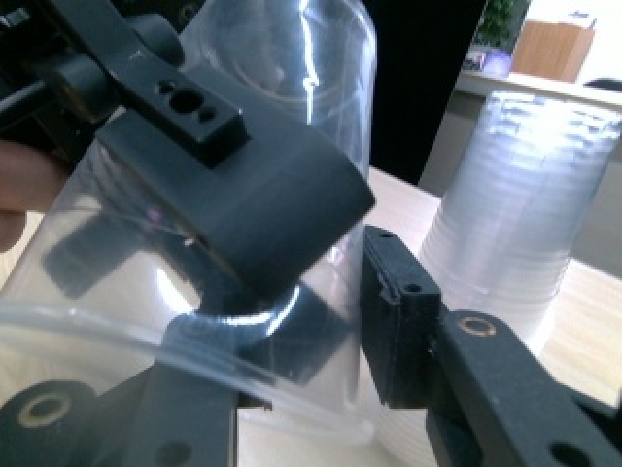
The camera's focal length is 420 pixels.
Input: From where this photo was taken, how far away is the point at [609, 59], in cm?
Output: 191.4 centimeters
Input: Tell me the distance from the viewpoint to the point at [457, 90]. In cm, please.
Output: 163.9 centimeters
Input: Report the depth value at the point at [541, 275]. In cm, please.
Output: 18.4 centimeters
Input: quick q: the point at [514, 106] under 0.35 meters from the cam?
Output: yes
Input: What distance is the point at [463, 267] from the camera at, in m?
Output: 0.191 meters
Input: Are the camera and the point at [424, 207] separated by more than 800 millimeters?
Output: no
